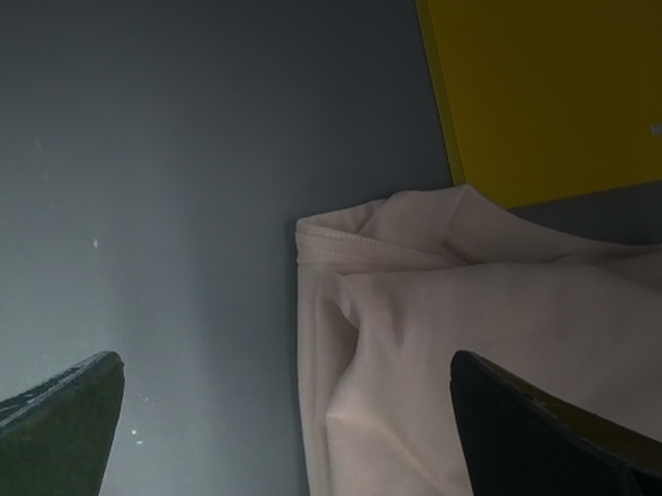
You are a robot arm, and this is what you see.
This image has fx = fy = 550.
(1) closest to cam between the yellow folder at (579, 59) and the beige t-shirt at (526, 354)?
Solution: beige t-shirt
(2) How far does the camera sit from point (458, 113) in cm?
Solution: 28.3
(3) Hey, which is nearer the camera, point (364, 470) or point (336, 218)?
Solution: point (364, 470)
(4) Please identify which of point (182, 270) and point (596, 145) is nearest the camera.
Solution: point (182, 270)
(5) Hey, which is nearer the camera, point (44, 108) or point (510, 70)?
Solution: point (44, 108)
